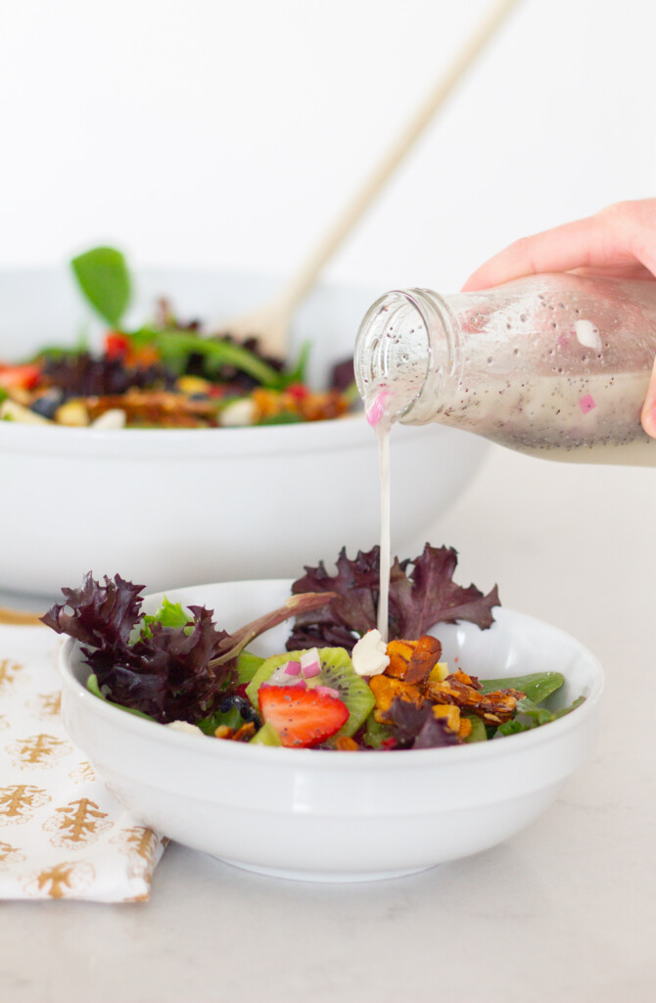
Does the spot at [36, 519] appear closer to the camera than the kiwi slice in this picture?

No

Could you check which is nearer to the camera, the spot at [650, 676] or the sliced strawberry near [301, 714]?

The sliced strawberry near [301, 714]

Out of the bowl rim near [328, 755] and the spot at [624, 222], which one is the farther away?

The spot at [624, 222]

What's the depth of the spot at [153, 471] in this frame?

About 72.2 cm

